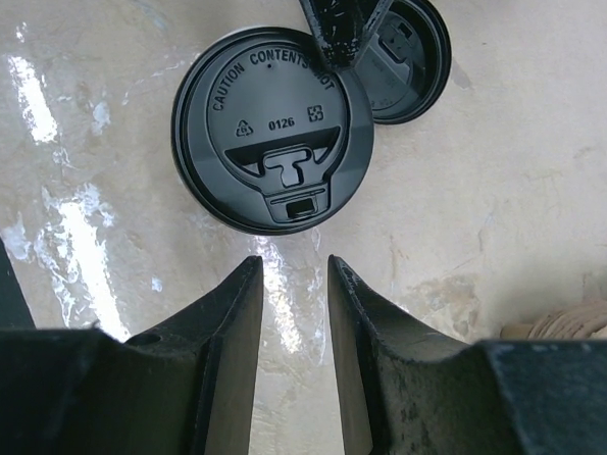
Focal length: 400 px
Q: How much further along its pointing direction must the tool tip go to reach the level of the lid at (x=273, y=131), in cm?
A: 5.2
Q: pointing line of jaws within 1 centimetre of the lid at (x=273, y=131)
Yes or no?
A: no
